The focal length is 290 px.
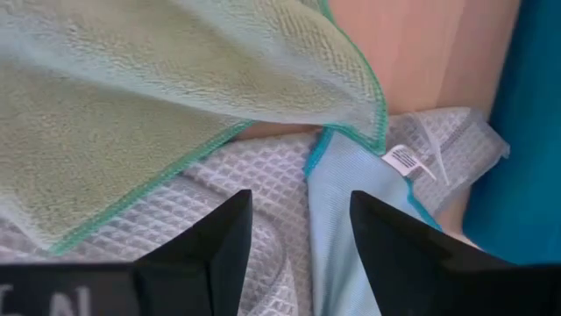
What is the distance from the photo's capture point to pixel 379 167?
0.194 m

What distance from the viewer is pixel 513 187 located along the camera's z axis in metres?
0.220

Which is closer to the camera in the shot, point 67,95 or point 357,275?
point 67,95

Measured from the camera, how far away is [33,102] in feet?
0.429

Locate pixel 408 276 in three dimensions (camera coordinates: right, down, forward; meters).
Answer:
(0.029, 0.027, 0.065)

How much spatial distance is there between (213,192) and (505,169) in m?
0.227

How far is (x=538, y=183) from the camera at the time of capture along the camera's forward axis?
203 mm

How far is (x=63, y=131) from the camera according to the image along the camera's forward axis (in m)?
0.136

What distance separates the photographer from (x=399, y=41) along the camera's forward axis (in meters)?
0.193

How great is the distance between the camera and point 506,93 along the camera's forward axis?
226 mm

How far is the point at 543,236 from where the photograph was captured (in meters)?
0.200

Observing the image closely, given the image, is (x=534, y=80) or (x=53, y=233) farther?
(x=534, y=80)

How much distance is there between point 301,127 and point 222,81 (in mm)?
68

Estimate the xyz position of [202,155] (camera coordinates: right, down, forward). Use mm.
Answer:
(-44, -1, 159)

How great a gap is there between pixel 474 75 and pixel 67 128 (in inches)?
10.78

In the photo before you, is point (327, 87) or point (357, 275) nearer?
point (327, 87)
